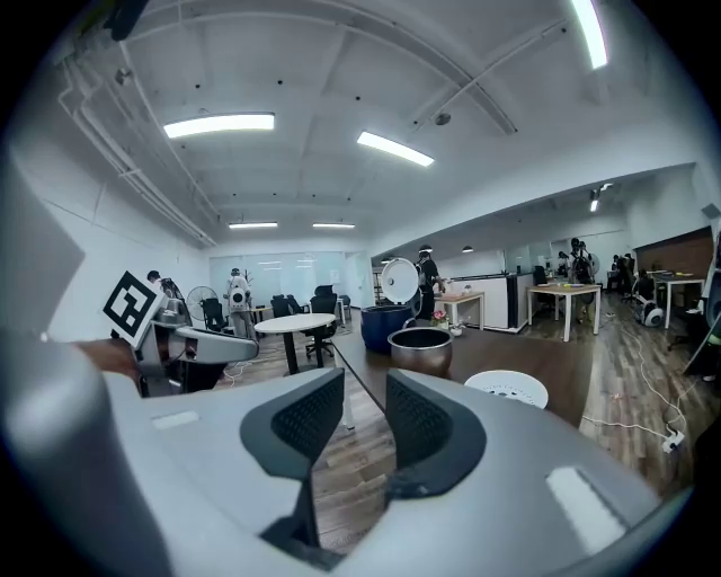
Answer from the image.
What is the depth separation between the spot at (318, 365) and the spot at (275, 224), the farther of the two? Round it. Roughly 7 feet.
What is the depth separation between the spot at (295, 149) and the spot at (311, 290), the farther of the two? Round it. Roughly 10 feet.
What is the depth separation between the spot at (486, 189) and the spot at (284, 250), the farther of the two? Round it. Roughly 9 feet.
The spot at (284, 250) from the spot at (471, 157), distance? Round it. The distance is about 18 feet.
